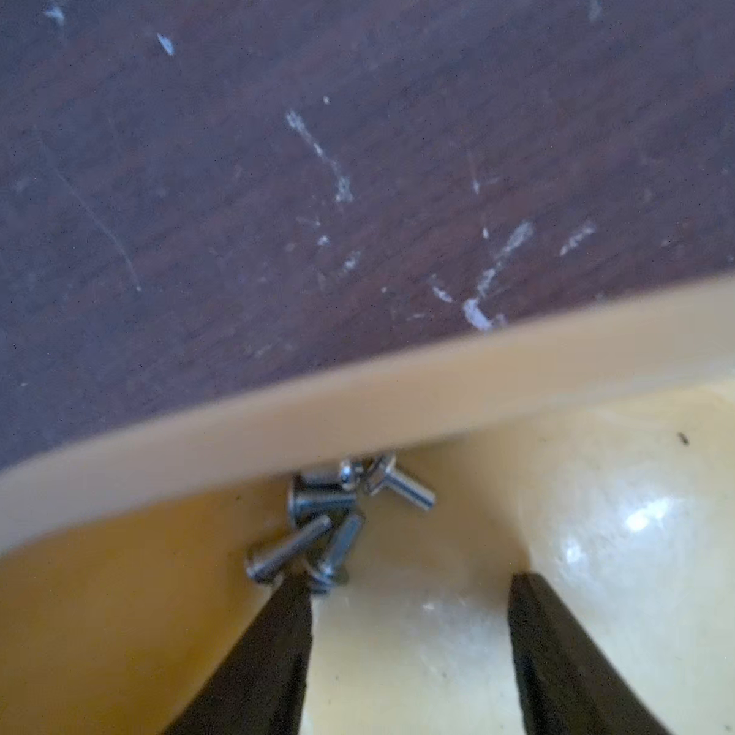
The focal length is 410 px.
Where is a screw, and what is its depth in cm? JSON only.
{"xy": [271, 557], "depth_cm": 10.0}
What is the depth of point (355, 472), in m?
0.10
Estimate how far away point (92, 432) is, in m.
0.11
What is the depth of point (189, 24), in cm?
8.9
